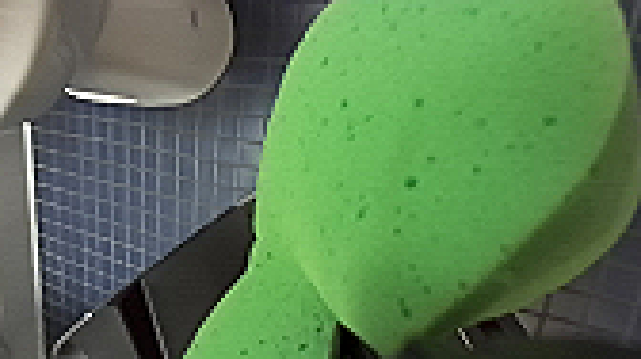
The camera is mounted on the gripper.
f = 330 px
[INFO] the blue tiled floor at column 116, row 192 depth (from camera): 820 millimeters
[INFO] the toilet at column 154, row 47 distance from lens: 501 millimeters
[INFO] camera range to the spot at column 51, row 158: 898 millimeters
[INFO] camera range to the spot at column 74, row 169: 869 millimeters
